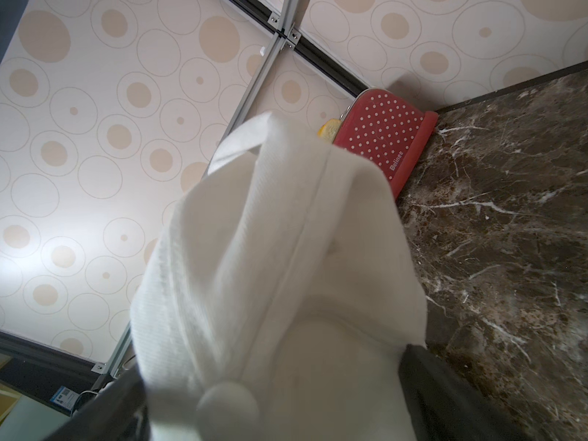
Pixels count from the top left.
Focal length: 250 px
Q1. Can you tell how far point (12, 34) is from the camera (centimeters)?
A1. 54.7 cm.

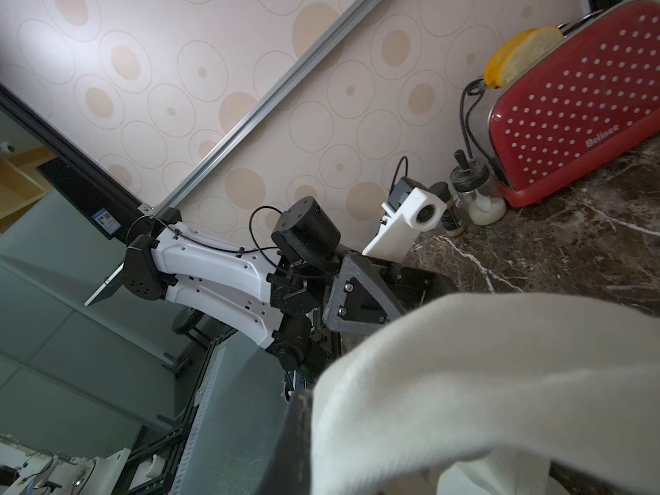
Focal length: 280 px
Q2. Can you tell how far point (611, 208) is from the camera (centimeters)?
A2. 42.9 cm.

